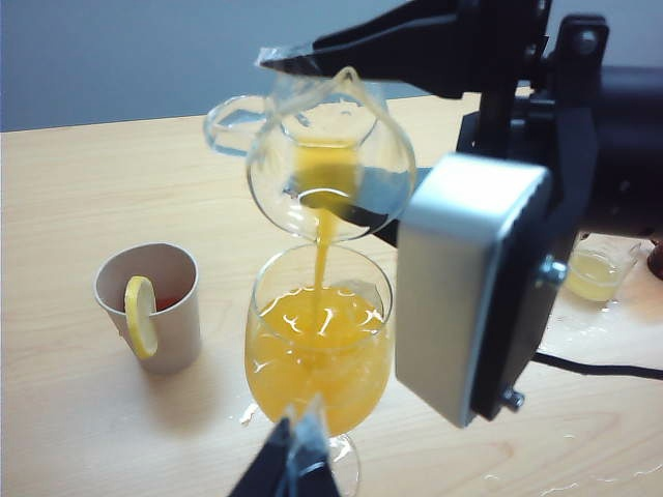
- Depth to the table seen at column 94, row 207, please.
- About 0.541 m.
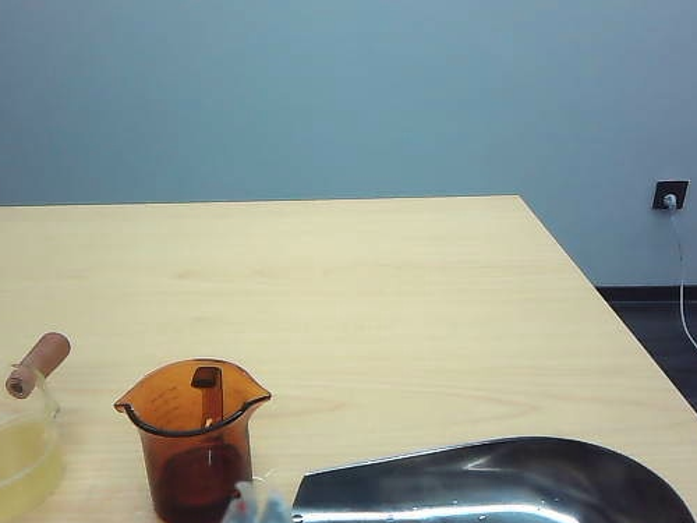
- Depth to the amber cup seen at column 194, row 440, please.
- About 0.276 m.
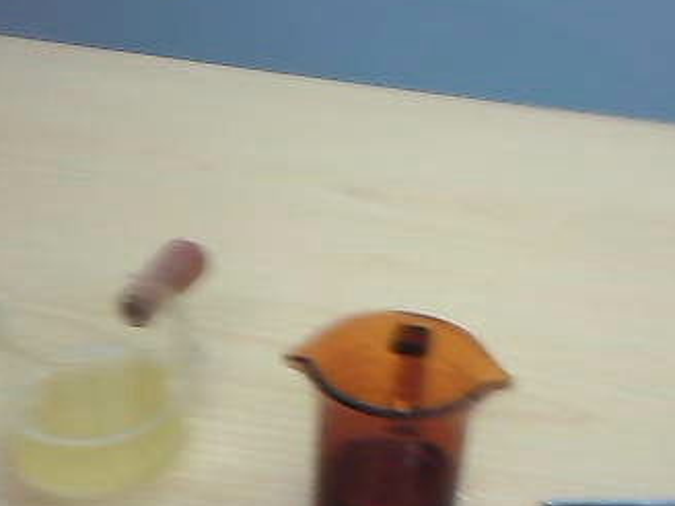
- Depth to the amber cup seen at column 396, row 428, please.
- About 0.272 m.
